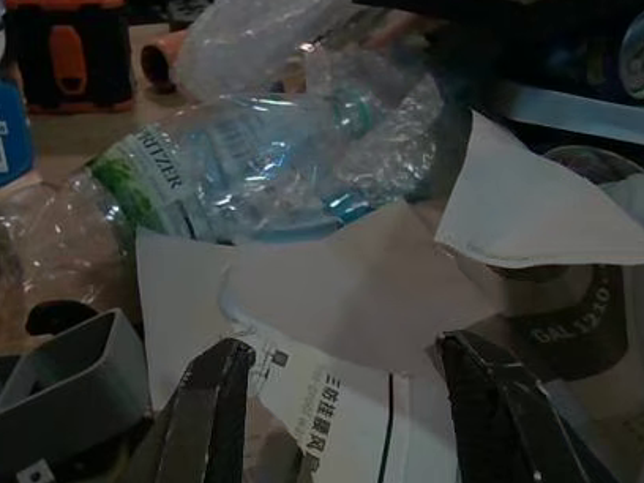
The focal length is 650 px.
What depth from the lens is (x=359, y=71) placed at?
397mm

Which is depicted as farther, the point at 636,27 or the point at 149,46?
the point at 149,46

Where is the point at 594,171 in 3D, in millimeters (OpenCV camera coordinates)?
(156, -40, 382)

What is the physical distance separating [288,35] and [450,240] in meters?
0.231

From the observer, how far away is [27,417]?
212 millimetres

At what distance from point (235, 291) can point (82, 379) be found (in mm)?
83

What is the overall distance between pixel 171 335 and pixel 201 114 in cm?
12.8

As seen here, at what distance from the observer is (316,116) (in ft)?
1.215

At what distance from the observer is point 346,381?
0.685 ft

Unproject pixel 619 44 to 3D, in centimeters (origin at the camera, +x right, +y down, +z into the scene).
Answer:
(16.5, -10.9, 37.1)

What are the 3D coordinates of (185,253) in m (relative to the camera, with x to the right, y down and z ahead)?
(-0.061, 0.005, 0.287)

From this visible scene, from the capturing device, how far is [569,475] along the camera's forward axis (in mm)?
76

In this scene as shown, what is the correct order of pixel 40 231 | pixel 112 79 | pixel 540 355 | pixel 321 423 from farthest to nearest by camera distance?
pixel 112 79
pixel 40 231
pixel 540 355
pixel 321 423

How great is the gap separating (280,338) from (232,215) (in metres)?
0.119

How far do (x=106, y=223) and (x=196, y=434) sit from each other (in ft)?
0.749

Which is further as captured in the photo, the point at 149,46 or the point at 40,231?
the point at 149,46

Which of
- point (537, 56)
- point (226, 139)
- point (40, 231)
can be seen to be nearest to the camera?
point (40, 231)

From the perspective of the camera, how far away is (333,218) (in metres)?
0.335

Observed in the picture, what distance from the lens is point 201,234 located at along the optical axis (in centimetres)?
30.2

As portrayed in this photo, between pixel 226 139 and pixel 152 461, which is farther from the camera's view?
pixel 226 139

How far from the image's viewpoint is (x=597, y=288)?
0.661 feet

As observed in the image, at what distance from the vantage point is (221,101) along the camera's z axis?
340mm

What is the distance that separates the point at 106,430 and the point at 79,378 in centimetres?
2.2
